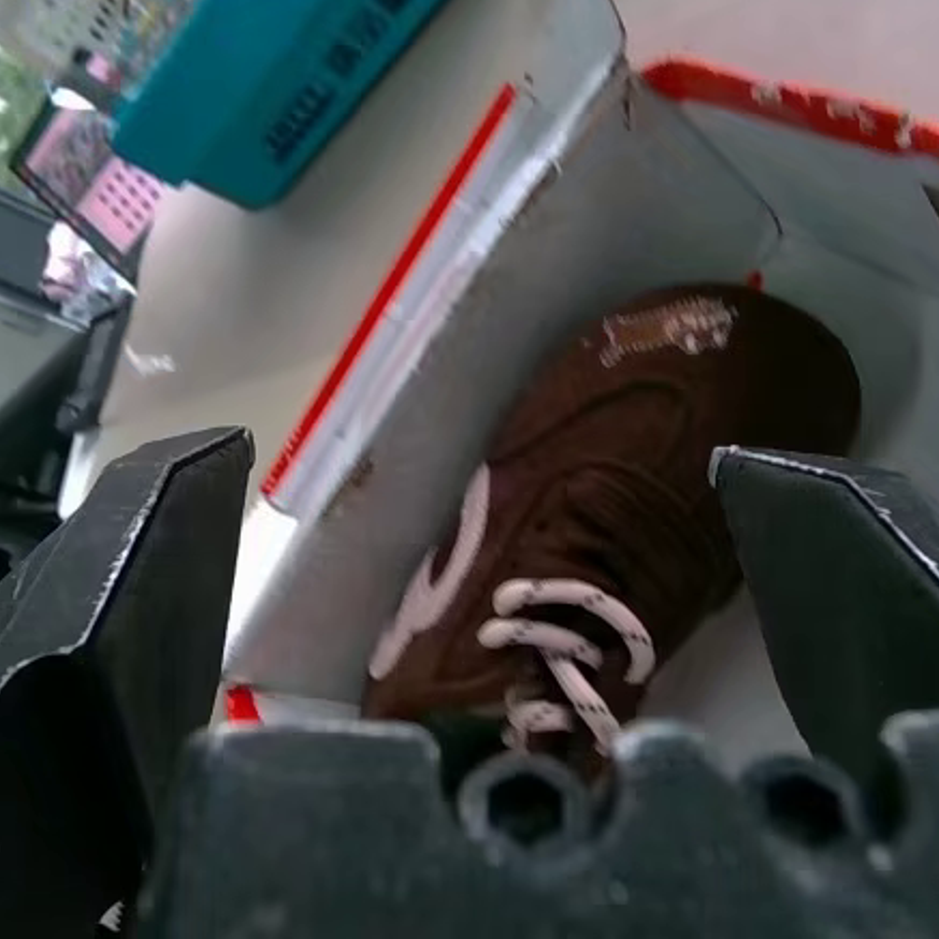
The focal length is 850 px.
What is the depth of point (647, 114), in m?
0.17
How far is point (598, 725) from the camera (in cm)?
15.0
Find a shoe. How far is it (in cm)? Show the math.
Pixel: (585, 561)
Endpoints: (493, 442), (710, 611)
Apparent size = sqrt((710 - 493)^2 + (611 - 442)^2) = 275 px
True size ≈ 5.6 cm
Depth = focal length * true size / apparent size = 850 * 5.6 / 275 = 17.3 cm
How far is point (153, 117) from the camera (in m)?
0.38
